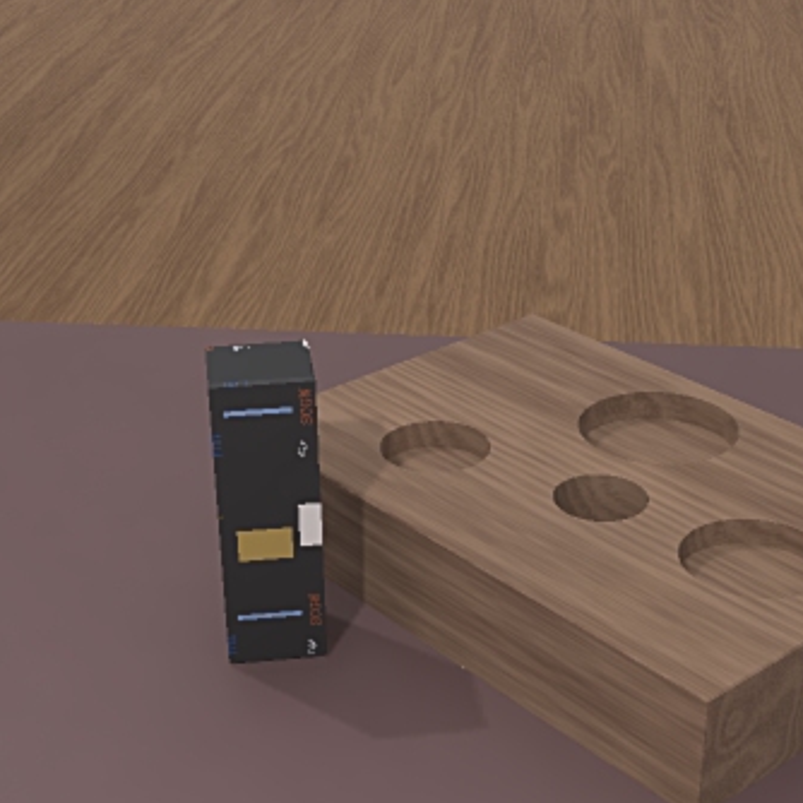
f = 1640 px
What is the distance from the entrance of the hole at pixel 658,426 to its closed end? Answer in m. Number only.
0.01
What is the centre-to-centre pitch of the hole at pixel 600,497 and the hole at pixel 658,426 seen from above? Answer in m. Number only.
0.04
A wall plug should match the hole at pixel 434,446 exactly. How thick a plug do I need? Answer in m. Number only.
0.03
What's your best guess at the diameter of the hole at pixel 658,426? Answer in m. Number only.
0.04
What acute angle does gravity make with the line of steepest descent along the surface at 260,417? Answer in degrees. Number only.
0
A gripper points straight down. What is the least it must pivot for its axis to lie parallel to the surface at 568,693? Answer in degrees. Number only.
0
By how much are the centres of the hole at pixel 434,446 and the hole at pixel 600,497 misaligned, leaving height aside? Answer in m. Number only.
0.05
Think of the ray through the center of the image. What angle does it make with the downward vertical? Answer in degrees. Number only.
64
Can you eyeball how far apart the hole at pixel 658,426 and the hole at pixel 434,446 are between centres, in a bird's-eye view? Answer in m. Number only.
0.06
